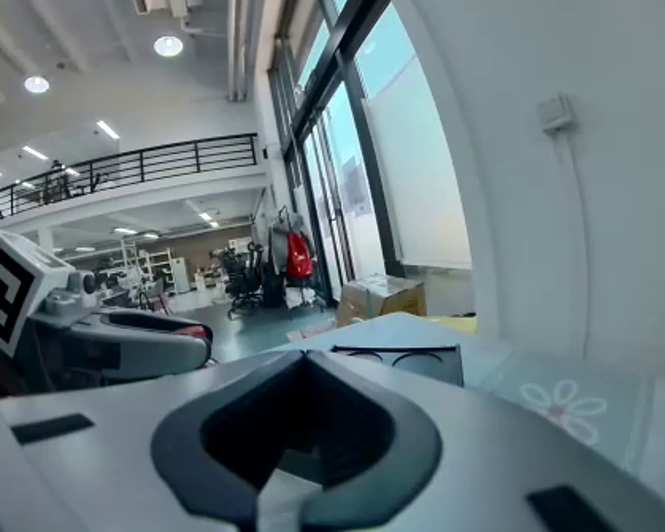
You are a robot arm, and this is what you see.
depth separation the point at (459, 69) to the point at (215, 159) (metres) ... 3.79
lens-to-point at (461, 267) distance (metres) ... 1.30
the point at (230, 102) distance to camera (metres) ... 4.33
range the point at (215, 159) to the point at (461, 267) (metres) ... 4.98
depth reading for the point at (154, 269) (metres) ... 4.22
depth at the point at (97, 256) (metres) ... 3.82
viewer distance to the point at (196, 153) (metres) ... 4.22
